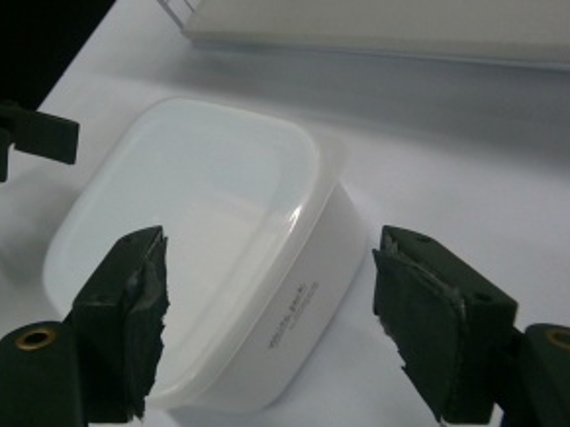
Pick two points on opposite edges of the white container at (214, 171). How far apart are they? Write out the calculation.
Real size ≈ 12.9 cm
Edge pixels: (95, 178), (319, 332)
Size in the image = √((319 − 95)² + (332 − 178)²) = 272 px
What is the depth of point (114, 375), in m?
0.07
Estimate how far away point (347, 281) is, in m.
0.18
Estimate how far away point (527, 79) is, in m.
0.18
